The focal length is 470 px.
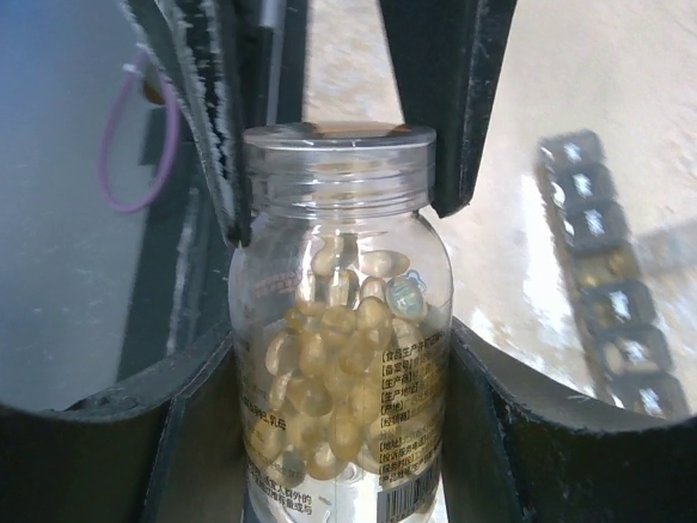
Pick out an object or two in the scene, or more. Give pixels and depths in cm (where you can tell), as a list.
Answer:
- grey pill-organiser strip [603, 281]: 30.5 cm
- clear cap [337, 144]
- clear pill bottle [340, 359]

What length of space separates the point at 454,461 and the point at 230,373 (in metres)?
0.054

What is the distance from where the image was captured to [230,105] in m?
0.074

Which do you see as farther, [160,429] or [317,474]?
[317,474]

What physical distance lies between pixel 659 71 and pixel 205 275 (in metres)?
0.393

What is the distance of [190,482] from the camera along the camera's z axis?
0.251 ft

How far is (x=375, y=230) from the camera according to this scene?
9.0 centimetres

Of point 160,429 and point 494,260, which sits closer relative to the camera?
point 160,429

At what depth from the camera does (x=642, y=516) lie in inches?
1.83

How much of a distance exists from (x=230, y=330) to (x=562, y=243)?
283mm

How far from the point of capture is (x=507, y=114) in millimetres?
376

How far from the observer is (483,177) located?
36.3 centimetres

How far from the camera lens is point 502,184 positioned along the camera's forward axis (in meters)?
0.357

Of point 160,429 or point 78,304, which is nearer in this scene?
point 160,429

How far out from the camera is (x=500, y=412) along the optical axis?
0.077 metres

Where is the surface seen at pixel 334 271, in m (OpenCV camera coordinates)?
(-0.003, 0.002, 0.089)

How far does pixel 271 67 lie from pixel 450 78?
0.412m

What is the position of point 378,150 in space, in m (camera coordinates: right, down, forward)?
(0.005, -0.020, 0.084)
